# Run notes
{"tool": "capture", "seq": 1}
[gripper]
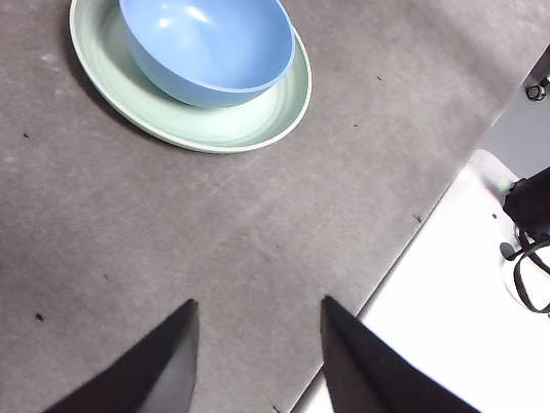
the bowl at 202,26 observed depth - 16 inches.
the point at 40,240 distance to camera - 11 inches.
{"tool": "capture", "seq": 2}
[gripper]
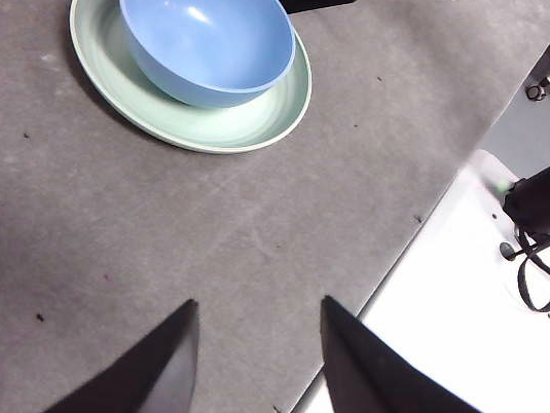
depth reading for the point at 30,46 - 13 inches.
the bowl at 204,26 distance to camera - 16 inches.
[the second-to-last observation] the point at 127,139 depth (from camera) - 13 inches.
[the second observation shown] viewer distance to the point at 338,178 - 16 inches.
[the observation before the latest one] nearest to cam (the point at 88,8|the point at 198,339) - The point at 198,339.
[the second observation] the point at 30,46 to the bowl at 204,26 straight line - 6 inches.
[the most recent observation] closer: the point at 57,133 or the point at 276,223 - The point at 57,133.
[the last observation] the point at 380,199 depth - 17 inches.
